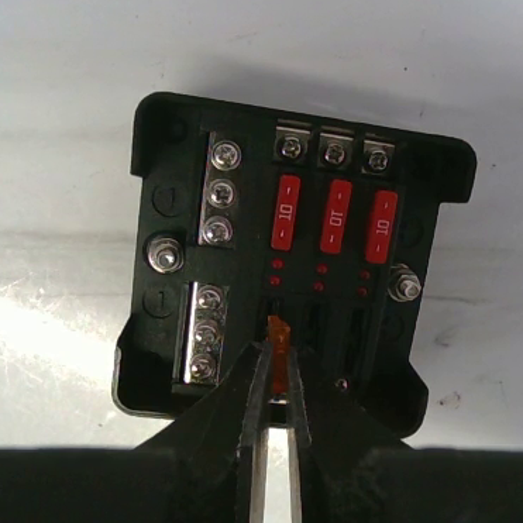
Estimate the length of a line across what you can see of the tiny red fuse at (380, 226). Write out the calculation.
Physical size ≈ 2.0 cm
Edge pixels: (374, 263), (386, 191)
Size in pixels = √((386 − 374)² + (263 − 191)²) = 73 px
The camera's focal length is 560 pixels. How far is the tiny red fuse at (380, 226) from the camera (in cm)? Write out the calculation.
Distance = focal length × physical size / size in pixels = 560 × 2.0 / 73 = 15.3 cm
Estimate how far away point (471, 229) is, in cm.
18.3
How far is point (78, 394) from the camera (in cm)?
18.3
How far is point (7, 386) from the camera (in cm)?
18.0
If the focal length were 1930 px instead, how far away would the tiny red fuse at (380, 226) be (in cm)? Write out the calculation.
Distance = focal length × physical size / size in pixels = 1930 × 2.0 / 73 = 52.9 cm
